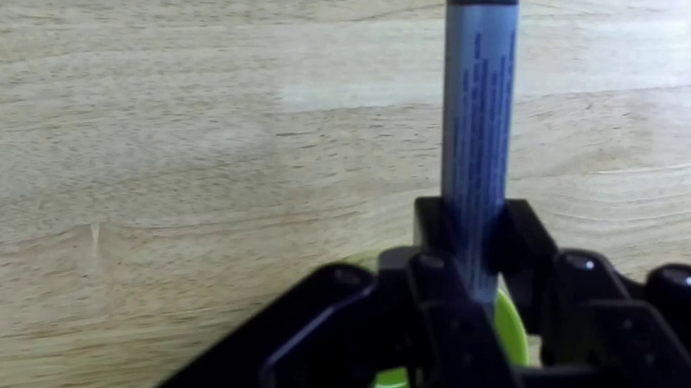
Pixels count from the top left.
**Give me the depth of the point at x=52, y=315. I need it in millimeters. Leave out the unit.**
309

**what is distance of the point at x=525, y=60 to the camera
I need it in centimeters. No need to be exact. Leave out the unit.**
36

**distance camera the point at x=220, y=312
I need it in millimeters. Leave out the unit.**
326

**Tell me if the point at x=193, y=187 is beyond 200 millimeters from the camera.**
yes

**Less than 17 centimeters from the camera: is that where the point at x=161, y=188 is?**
no

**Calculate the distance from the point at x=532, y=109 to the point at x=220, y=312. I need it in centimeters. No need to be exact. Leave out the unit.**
22

